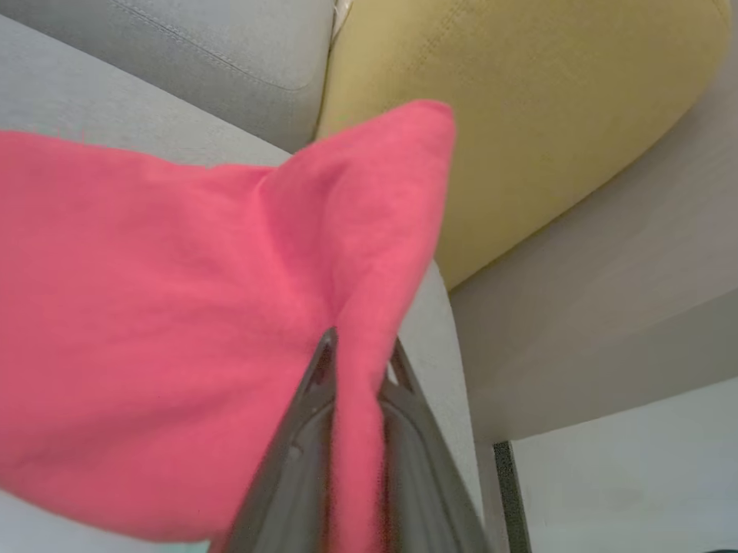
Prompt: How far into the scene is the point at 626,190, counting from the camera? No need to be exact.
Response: ~18in

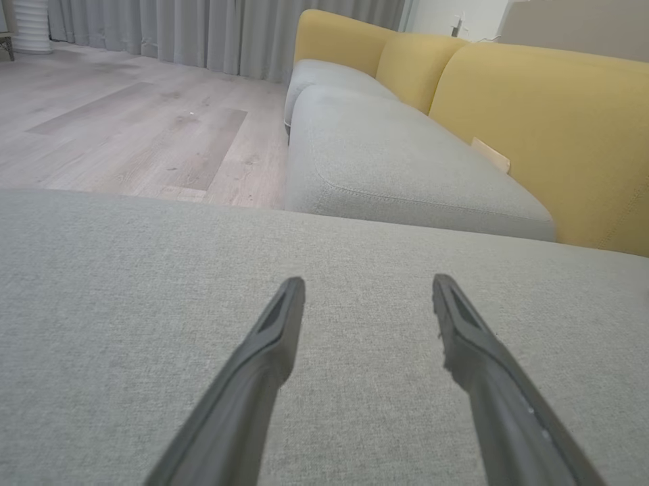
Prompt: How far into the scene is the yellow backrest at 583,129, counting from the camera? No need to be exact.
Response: ~27in

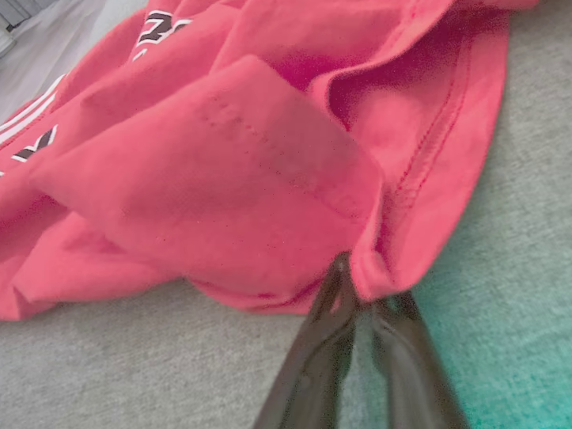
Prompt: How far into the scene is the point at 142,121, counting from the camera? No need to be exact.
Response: ~4in

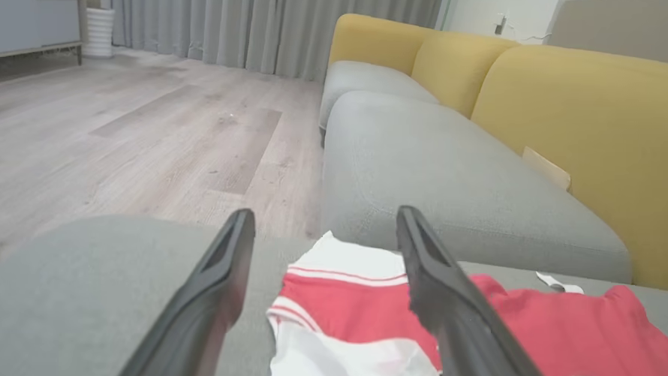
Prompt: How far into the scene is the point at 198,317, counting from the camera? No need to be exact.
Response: ~3in

